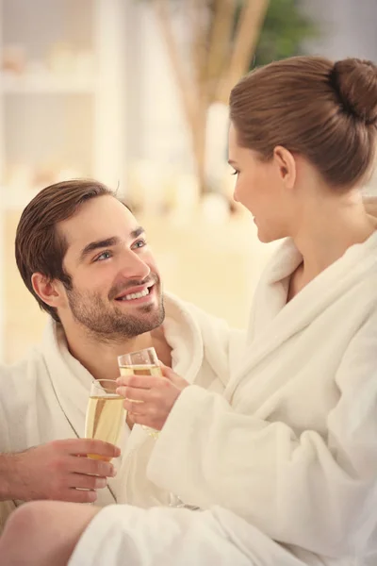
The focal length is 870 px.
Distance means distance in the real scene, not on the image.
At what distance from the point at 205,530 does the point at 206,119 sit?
3.88m

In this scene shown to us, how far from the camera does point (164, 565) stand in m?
1.52

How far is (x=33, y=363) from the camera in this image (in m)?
2.20

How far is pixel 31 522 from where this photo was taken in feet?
4.97

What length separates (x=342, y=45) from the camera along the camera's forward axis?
238 inches

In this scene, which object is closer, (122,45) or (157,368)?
(157,368)

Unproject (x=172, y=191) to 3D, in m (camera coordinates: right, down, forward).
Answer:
(-0.09, -0.53, 5.02)

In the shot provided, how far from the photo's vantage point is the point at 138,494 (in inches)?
77.7

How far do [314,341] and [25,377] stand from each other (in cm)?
83

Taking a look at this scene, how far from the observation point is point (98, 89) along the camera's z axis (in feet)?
17.6

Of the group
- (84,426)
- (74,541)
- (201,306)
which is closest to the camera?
(74,541)

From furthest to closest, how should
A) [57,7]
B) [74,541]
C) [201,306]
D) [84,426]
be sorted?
[57,7], [201,306], [84,426], [74,541]

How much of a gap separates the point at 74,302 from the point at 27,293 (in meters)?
3.19

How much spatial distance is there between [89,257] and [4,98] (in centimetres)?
413

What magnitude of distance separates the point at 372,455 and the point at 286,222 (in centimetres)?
49

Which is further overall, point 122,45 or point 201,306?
point 122,45

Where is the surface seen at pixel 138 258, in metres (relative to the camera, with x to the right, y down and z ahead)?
(-0.12, -0.06, 2.12)

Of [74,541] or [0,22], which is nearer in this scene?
[74,541]

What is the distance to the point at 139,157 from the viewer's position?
243 inches

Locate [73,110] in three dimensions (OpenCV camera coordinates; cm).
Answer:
(-74, -110, 555)

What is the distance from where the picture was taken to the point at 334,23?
6008mm

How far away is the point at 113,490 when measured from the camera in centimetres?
202

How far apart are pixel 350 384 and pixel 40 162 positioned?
15.1 ft
